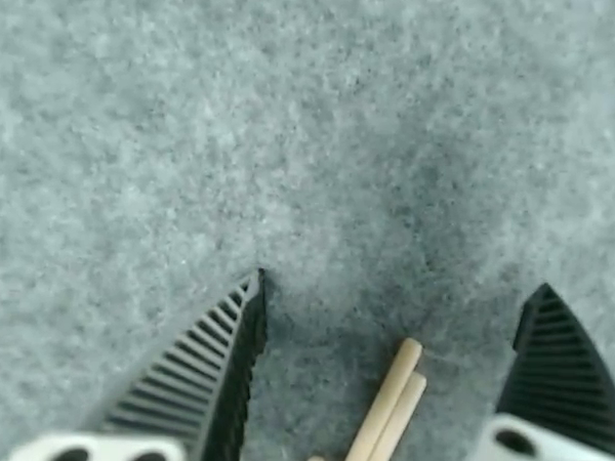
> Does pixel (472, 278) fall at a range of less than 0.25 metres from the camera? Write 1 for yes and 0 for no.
1
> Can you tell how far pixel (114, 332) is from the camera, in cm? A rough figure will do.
13 centimetres, roughly.
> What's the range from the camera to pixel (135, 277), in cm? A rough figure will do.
About 13 centimetres from the camera.
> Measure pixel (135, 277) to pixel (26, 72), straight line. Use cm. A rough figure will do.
approx 6 centimetres
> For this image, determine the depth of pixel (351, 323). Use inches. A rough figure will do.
Approximately 6 inches.
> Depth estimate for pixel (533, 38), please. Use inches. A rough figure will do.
I'd say 5 inches.
